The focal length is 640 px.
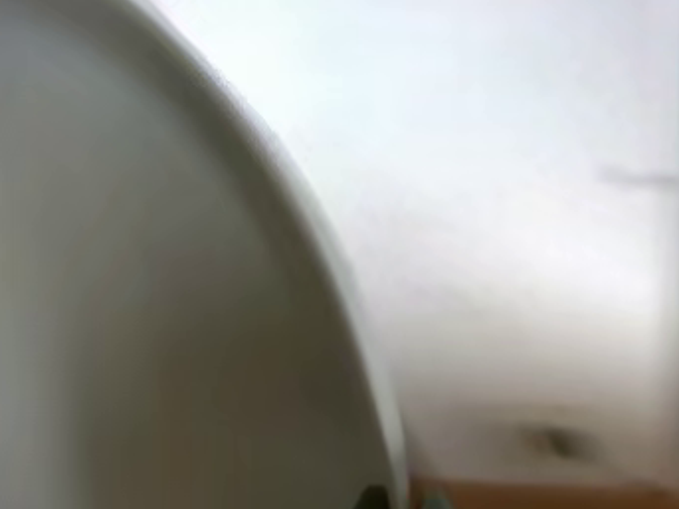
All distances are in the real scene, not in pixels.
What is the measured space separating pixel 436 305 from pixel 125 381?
1.778 ft

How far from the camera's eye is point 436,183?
0.52 metres

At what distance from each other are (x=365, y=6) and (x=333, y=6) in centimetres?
2.1

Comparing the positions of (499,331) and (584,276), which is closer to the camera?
(584,276)

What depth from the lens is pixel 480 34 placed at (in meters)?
0.41

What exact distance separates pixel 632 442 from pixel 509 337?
0.26 metres

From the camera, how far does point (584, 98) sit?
16.78 inches

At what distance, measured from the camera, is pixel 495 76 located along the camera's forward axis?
1.421ft

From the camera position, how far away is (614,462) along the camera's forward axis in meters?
0.80

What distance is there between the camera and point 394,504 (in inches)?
3.54

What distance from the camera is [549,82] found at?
0.42 metres

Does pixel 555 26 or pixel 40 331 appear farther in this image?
pixel 555 26

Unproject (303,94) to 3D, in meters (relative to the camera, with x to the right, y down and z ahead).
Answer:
(-0.025, -0.118, 0.486)

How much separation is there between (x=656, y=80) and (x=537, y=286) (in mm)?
230

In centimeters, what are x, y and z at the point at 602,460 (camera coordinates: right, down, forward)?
(34.7, 27.1, 80.4)

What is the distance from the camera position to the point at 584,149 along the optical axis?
458 millimetres

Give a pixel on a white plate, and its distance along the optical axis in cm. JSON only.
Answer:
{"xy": [32, 325], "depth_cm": 12.7}

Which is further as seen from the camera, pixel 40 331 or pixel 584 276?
pixel 584 276
